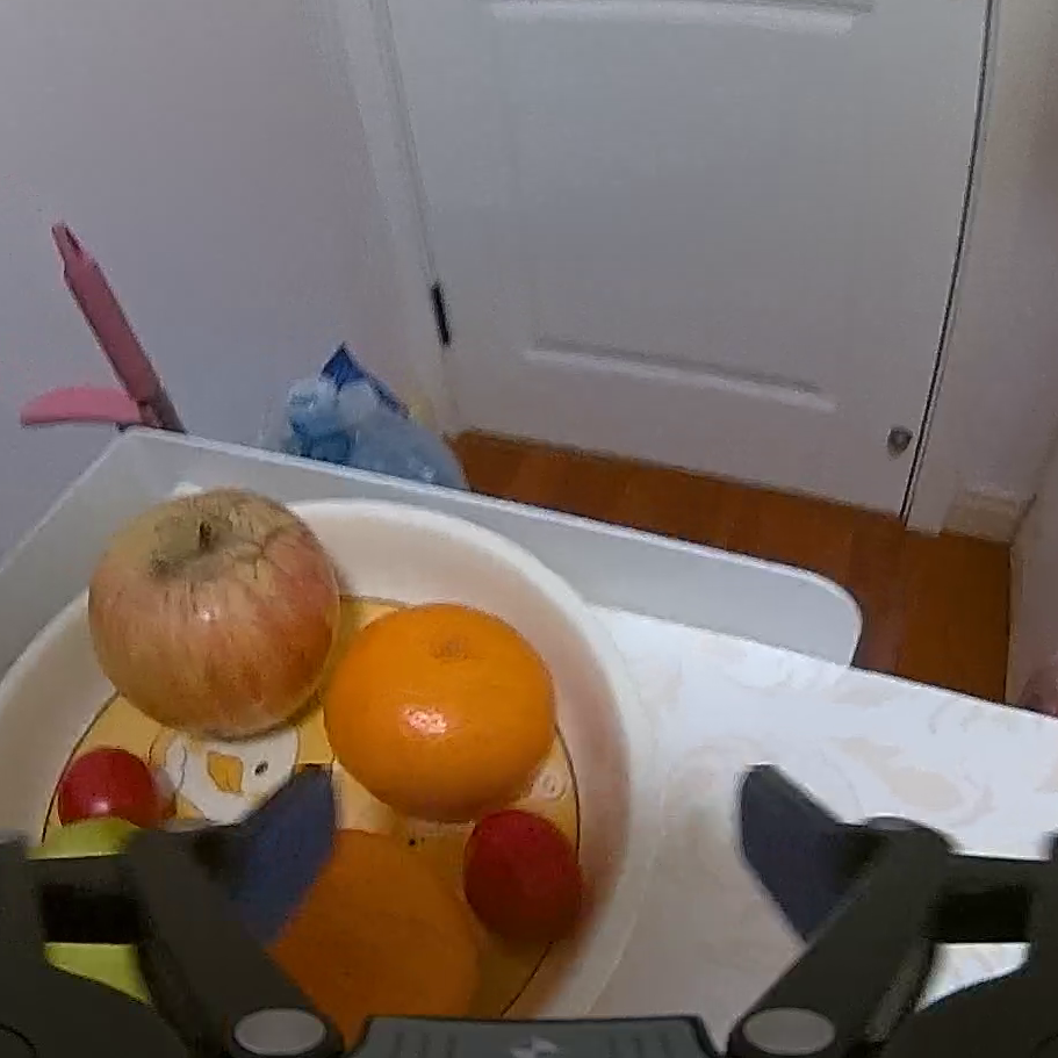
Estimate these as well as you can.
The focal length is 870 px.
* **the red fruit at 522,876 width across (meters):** 0.027
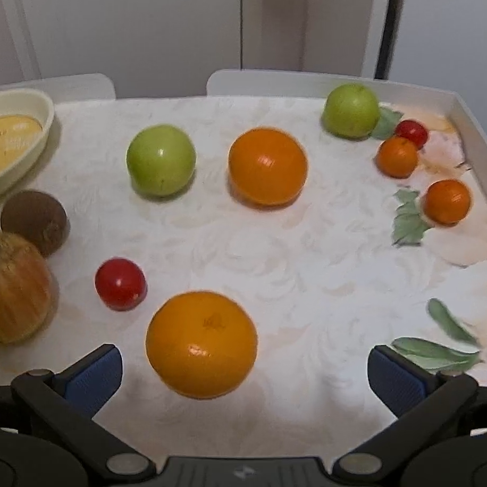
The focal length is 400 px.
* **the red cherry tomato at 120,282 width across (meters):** 0.034
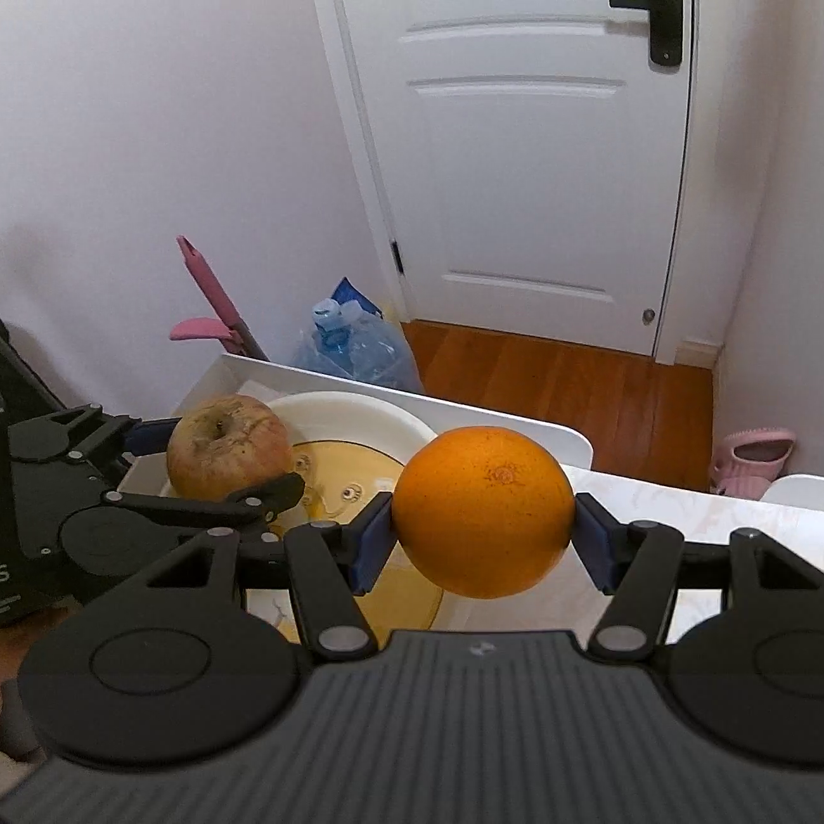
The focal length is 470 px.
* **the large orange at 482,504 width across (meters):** 0.049
